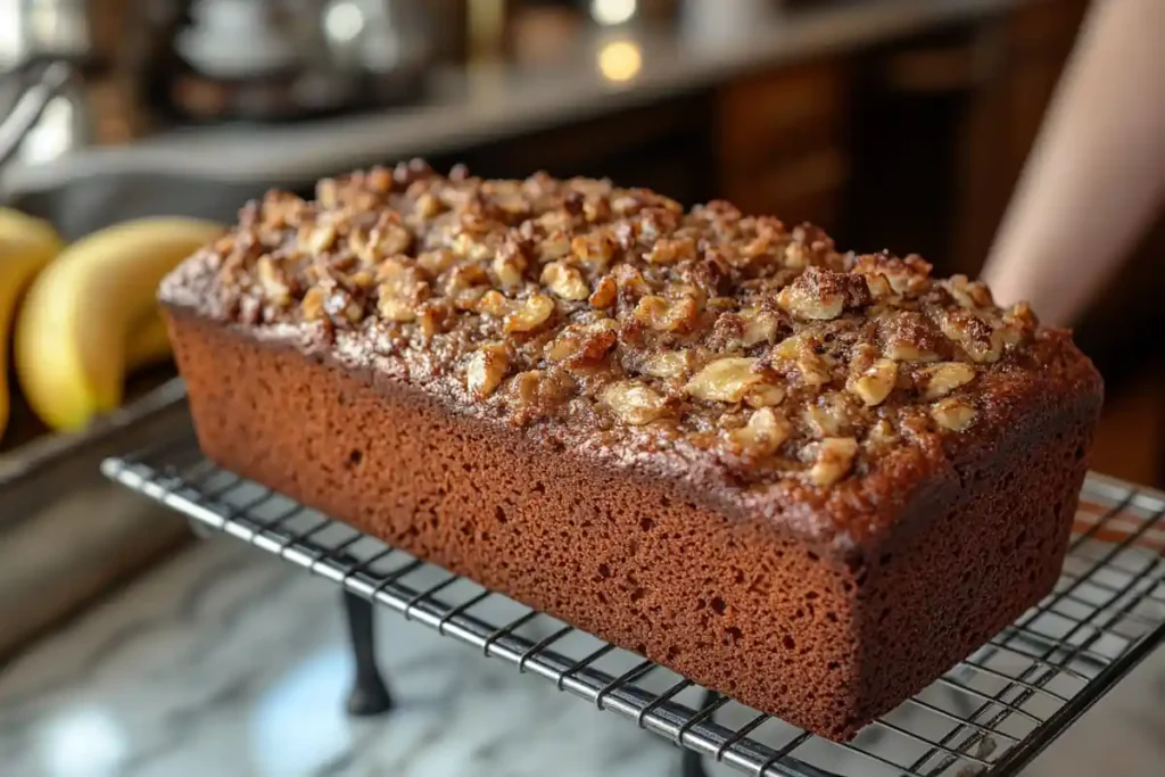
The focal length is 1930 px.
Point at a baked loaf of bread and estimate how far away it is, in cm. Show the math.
Position in the image: (650, 421)
Edge pixels: (160, 295), (1063, 532)
Size in pixels = √((1063 - 160)² + (532 - 295)²) = 934 px
Physical size ≈ 21.6 cm
Depth = focal length × physical size / size in pixels = 1930 × 21.6 / 934 = 44.6 cm
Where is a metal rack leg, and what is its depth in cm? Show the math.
Position in the image: (365, 661)
Edge pixels: (353, 593), (372, 714)
Size in pixels = √((372 - 353)² + (714 - 593)²) = 122 px
Physical size ≈ 3.2 cm
Depth = focal length × physical size / size in pixels = 1930 × 3.2 / 122 = 50.6 cm
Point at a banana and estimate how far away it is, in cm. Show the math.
Position in the image: (97, 314)
Edge pixels: (34, 407), (164, 216)
Size in pixels = √((164 - 34)² + (407 - 216)²) = 231 px
Physical size ≈ 6.7 cm
Depth = focal length × physical size / size in pixels = 1930 × 6.7 / 231 = 56.0 cm
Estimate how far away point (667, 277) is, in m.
0.470
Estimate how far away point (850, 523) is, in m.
0.396
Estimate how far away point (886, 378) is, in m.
0.419
